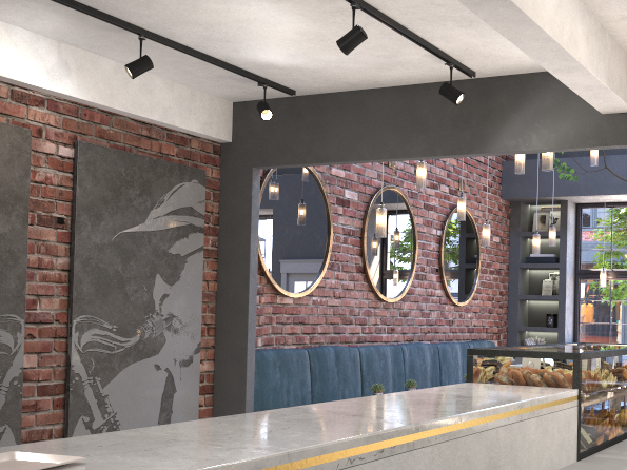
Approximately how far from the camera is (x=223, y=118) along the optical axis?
278 inches

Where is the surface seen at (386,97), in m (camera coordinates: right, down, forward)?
(0.50, -0.94, 6.46)

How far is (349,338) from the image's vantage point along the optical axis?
876 cm

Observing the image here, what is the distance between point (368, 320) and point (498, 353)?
512 centimetres

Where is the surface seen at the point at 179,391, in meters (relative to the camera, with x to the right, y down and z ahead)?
(-0.94, 1.10, 6.64)

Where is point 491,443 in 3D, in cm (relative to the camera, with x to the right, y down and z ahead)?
(57, 67, 294)

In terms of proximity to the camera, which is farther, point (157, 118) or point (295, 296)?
point (295, 296)

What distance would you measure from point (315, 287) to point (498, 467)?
5.24m

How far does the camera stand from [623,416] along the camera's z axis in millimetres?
4448

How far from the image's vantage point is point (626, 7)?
15.1ft

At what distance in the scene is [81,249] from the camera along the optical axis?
591 centimetres

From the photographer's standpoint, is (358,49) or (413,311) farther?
(413,311)

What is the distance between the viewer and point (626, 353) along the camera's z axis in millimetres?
4486

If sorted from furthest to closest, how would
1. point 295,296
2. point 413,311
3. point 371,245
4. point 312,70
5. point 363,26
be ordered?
point 413,311 → point 371,245 → point 295,296 → point 312,70 → point 363,26

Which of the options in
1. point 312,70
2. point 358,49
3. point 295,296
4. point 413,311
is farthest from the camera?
point 413,311

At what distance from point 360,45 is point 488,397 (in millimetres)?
2802

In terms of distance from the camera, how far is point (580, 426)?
378cm

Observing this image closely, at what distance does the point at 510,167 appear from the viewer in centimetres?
1220

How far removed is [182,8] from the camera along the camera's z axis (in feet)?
16.4

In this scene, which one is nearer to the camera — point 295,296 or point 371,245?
point 295,296

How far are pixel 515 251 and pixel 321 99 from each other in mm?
6375

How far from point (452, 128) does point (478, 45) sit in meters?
0.87

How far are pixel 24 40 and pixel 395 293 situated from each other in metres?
5.01
